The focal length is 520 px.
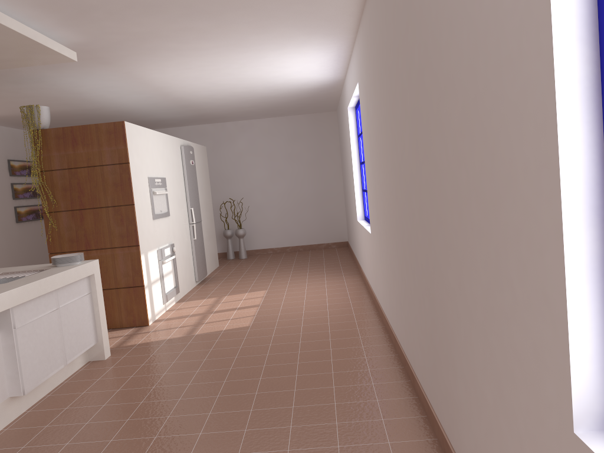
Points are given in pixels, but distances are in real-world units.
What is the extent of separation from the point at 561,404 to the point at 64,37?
4.06 m

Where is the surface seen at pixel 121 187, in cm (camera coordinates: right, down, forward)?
(-174, -37, 503)

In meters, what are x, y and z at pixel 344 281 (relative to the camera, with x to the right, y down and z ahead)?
(0.53, 0.68, 6.44)

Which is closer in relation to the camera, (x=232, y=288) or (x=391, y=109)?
(x=391, y=109)

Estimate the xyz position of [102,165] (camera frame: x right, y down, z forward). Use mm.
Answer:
(-1919, -588, 5041)

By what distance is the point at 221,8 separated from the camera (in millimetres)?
3604

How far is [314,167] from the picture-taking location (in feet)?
31.6

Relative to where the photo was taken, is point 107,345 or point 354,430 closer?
point 354,430

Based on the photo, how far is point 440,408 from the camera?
2362 millimetres

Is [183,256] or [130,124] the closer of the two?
[130,124]

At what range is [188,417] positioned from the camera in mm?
2952

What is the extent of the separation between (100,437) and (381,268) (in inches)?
96.6

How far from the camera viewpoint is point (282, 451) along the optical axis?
2.47 meters

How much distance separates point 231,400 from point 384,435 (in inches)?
39.8

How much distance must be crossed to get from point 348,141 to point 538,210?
596 cm

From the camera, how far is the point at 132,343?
457cm

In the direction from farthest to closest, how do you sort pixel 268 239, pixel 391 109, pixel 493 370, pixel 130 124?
pixel 268 239
pixel 130 124
pixel 391 109
pixel 493 370

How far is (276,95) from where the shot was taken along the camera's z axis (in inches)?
286

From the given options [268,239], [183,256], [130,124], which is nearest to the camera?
[130,124]

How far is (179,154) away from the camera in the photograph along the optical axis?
6.88 meters

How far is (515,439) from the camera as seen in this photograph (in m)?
1.39

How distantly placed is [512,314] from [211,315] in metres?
4.33

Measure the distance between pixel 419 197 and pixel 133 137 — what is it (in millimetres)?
3625
